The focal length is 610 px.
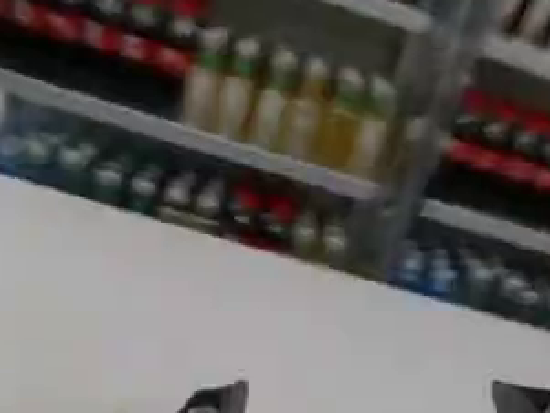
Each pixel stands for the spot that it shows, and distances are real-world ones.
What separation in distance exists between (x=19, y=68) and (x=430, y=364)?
1061 mm

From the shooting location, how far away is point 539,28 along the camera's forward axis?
48.55 inches

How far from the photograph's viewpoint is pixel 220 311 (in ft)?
1.54

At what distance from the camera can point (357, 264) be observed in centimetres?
130.3

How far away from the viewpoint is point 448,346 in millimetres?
520

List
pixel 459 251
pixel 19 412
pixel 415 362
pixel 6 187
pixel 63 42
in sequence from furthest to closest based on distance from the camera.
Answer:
pixel 459 251, pixel 63 42, pixel 6 187, pixel 415 362, pixel 19 412

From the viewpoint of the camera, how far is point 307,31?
4.898 ft

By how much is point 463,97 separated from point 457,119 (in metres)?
0.05

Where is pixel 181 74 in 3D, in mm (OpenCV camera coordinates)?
(-183, -265, 1263)

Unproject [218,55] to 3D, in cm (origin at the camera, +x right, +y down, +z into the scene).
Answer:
(-10.9, -30.1, 125.4)

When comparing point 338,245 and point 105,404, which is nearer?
point 105,404

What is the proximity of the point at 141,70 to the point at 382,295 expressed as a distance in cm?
87.9

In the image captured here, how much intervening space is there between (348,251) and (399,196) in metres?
0.21

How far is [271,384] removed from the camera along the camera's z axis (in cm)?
39.5

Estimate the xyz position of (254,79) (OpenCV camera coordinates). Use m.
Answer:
(-0.037, -0.259, 1.272)

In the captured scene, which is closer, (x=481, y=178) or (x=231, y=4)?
(x=481, y=178)

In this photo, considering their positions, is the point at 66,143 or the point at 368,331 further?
the point at 66,143

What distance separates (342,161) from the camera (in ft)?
4.26

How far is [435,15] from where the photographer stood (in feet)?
3.93

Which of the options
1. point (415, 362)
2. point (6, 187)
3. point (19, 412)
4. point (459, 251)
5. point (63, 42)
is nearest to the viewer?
point (19, 412)

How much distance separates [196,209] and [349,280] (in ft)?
2.56

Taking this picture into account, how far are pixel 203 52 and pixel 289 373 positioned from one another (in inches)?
37.25

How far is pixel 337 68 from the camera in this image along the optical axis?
132.6 cm
